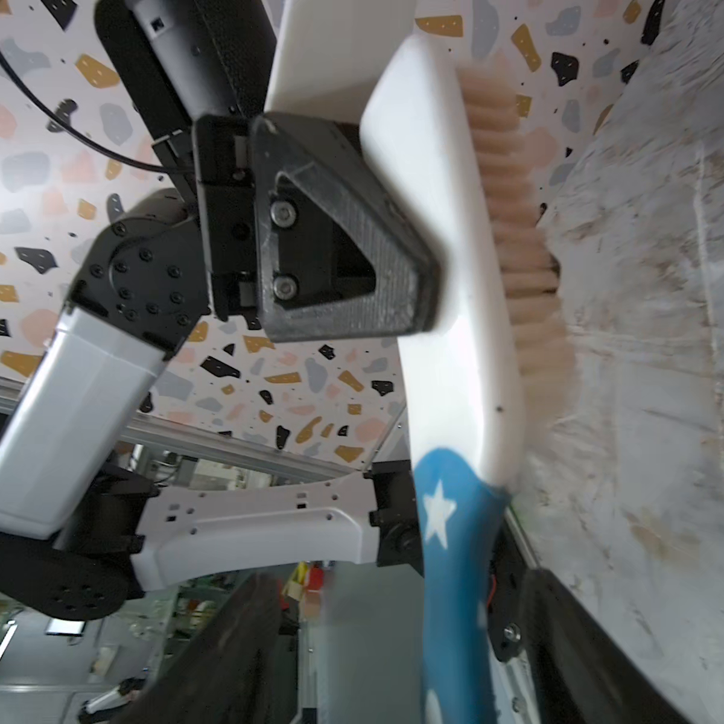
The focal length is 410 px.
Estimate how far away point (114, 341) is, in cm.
22.4
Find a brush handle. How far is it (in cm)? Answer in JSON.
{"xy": [460, 504], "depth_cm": 7.8}
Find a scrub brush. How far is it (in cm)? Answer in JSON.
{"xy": [488, 368], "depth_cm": 7.5}
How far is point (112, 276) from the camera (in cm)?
20.2
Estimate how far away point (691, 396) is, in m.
0.314
